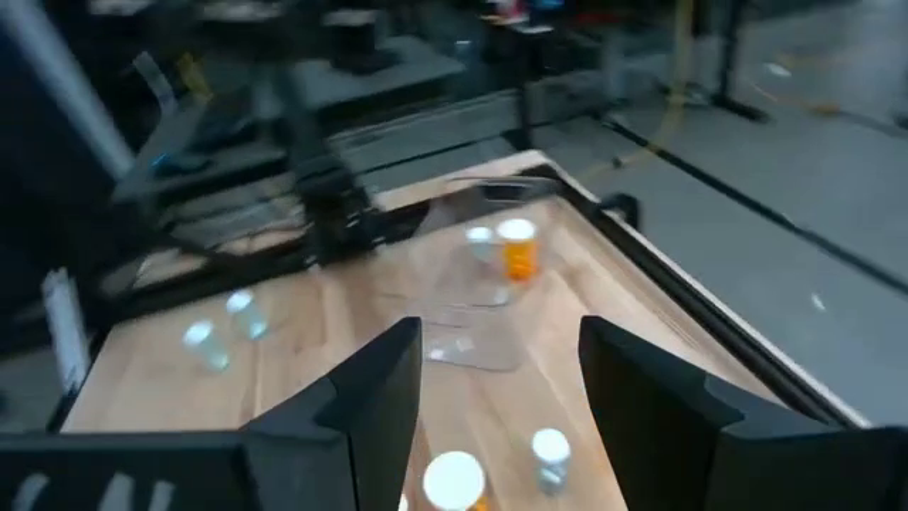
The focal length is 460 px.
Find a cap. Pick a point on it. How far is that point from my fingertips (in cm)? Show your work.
Where the fingertips would meet: at (508, 332), depth ≈ 10.9 cm
Cap: at (456, 477), depth ≈ 34.2 cm
Ahead = object depth - fingertip depth = 34.2 - 10.9 = 23.3 cm
Right of the fingertips ≈ -1.6 cm
Down from the fingertips ≈ 14.9 cm
Total distance = √(ahead² + right² + down²) = √(23.3² + (-1.6)² + 14.9²) = 27.7 cm
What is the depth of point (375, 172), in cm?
291.7
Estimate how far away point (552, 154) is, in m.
2.80
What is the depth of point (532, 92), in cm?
362.8
